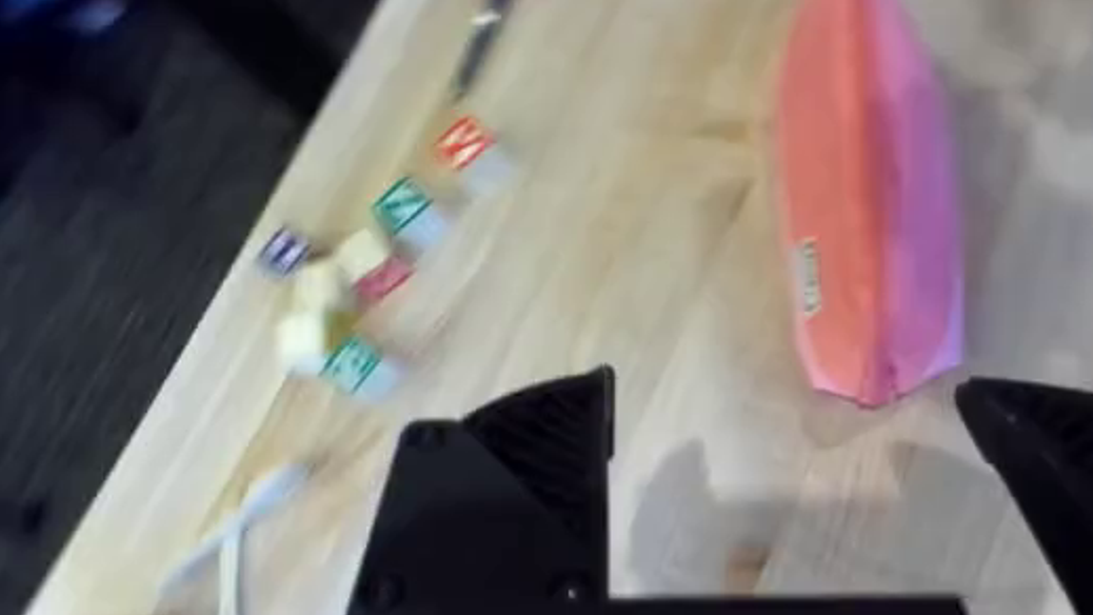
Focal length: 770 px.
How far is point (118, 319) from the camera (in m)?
1.71
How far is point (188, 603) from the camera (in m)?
0.47
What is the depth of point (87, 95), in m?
1.96
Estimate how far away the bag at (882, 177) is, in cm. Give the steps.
Actual size: about 7.9 cm
Edges: (782, 187), (952, 171)
Apparent size = sqrt((952 - 782)^2 + (187 - 171)^2) = 171 px
Distance = focal length * actual size / apparent size = 770 * 7.9 / 171 = 35.6 cm
